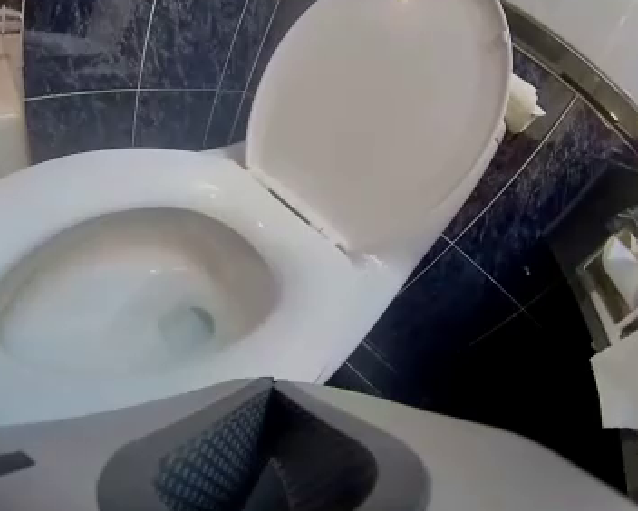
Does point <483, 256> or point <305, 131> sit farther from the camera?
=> point <483, 256>
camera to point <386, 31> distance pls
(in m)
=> 0.327 m
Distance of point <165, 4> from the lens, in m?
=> 0.347 m
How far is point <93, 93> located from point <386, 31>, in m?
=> 0.528 m
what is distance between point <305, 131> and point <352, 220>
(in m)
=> 0.158 m
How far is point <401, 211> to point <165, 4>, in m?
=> 0.569 m
